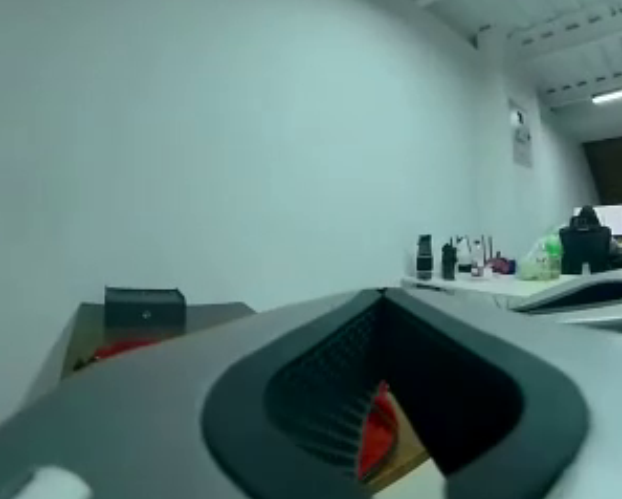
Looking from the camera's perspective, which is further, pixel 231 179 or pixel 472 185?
pixel 472 185

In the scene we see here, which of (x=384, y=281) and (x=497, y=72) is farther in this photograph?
(x=497, y=72)

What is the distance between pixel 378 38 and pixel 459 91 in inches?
39.23

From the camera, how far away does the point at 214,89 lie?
118.2 centimetres

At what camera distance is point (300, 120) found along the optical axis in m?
1.417

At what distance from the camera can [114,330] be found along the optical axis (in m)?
0.893

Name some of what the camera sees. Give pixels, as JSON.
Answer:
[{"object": "red backpack", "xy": [378, 428]}]

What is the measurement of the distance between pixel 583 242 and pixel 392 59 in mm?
2498

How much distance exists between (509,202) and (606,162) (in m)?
3.629

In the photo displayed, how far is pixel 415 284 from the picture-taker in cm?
181.5

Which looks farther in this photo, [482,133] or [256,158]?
[482,133]

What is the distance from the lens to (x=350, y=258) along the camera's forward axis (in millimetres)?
1662

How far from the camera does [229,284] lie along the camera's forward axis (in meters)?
1.335

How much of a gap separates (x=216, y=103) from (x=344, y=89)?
28.20 inches

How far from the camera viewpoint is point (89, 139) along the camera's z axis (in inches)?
38.78

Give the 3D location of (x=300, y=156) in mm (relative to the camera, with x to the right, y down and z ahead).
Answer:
(-56, -428, 1442)

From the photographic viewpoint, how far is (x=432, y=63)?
1948 millimetres

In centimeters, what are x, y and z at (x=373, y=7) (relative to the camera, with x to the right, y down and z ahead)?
(36.5, -152.4, 158.3)
